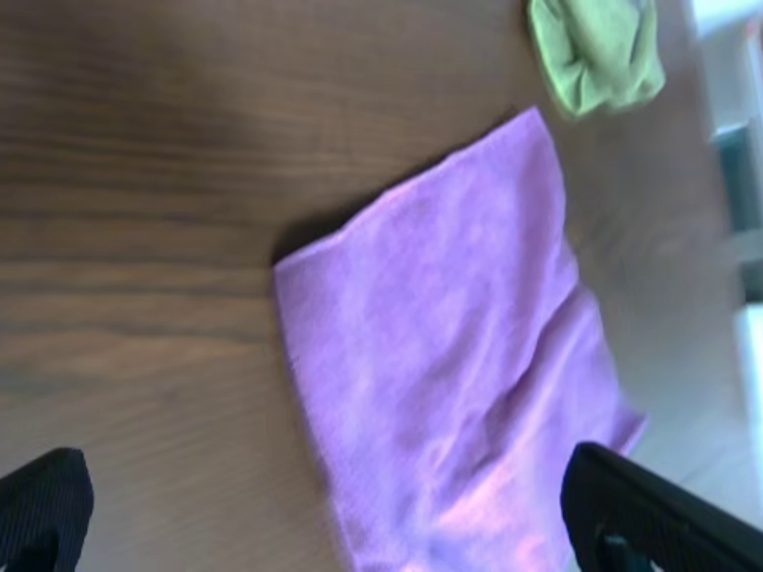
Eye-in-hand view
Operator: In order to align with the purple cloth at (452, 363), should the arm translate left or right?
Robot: To bring the tool in line with the purple cloth at (452, 363), nudge it right.
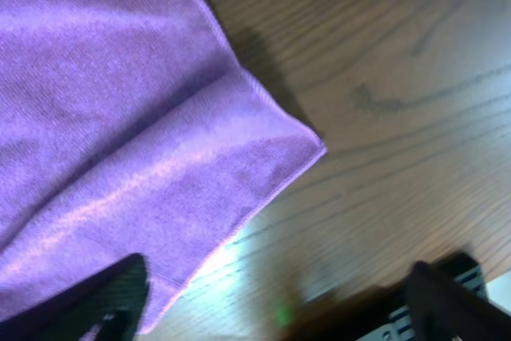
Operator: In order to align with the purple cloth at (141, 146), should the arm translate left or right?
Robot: To bring the tool in line with the purple cloth at (141, 146), nudge it left.
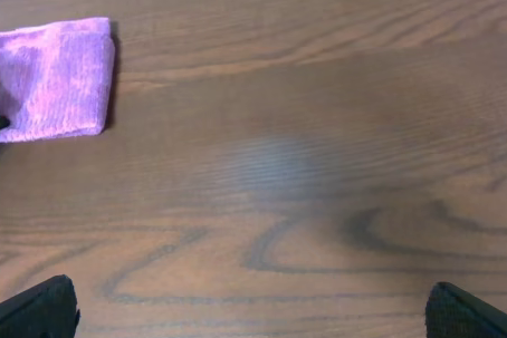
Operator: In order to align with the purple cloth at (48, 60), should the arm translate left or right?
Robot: To bring the tool in line with the purple cloth at (48, 60), nudge it left.
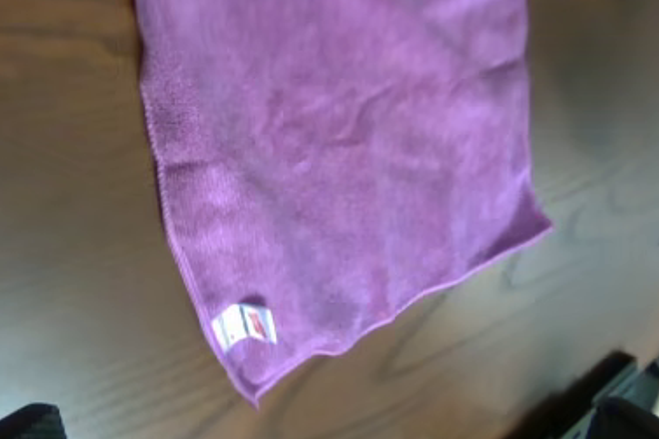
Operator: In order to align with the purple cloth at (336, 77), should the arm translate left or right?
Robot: To bring the tool in line with the purple cloth at (336, 77), nudge it right.
